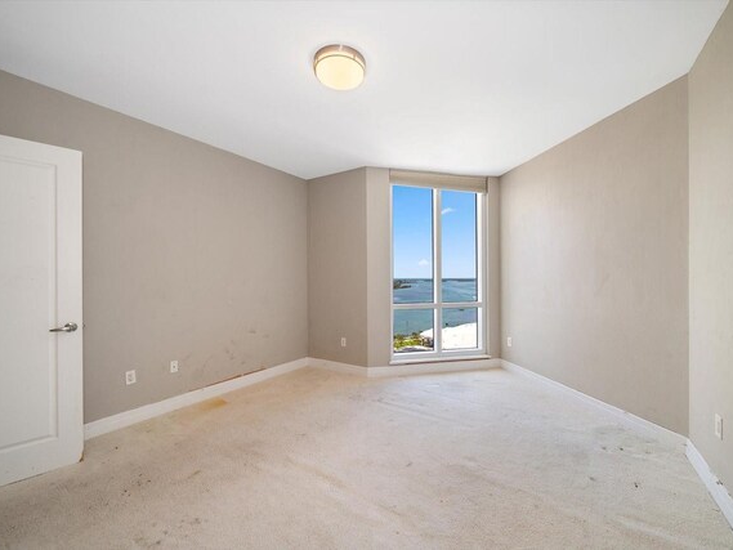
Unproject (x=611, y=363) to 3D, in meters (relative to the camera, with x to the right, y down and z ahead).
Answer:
(2.09, 0.76, 2.63)

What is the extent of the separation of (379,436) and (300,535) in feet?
3.29

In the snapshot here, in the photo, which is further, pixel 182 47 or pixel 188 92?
pixel 188 92

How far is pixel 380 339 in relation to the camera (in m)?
3.90

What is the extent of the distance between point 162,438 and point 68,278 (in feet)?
4.26

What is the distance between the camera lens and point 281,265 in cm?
403

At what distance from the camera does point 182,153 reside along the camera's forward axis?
305cm

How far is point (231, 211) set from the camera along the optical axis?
347cm

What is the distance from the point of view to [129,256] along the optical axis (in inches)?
106

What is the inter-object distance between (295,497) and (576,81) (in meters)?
3.15

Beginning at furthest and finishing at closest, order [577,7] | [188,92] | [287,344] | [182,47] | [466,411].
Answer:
1. [287,344]
2. [466,411]
3. [188,92]
4. [182,47]
5. [577,7]

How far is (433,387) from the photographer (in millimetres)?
3449

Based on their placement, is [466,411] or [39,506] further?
[466,411]

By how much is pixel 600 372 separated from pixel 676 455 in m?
0.78

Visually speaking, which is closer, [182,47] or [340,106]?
[182,47]

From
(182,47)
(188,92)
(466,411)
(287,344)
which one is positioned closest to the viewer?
(182,47)

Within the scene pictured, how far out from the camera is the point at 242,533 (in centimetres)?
150

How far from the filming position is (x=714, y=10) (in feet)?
5.08

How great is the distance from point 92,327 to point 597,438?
3852 mm

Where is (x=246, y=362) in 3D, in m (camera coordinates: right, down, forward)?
(-1.32, 0.98, 3.58)

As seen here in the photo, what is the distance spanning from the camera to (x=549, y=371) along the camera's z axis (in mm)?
3350

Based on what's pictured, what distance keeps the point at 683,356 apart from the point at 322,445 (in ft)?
8.40

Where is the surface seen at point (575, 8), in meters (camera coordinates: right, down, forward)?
(1.04, -1.33, 1.54)
